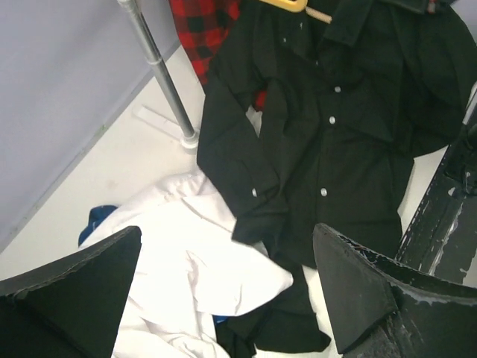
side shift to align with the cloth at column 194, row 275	7.2 cm left.
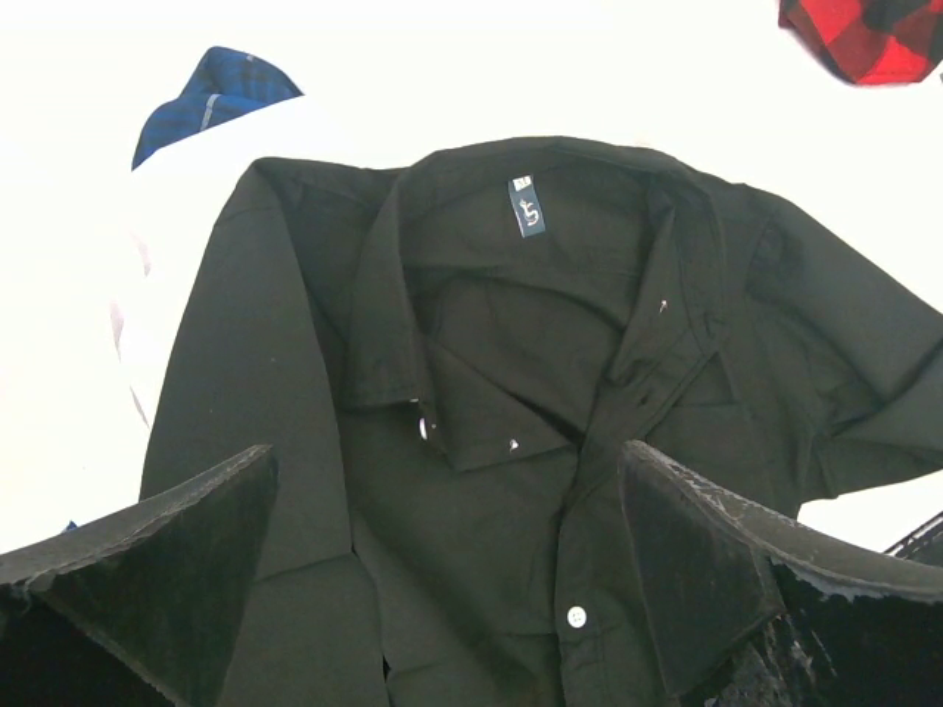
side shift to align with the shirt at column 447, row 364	0.9 cm left.
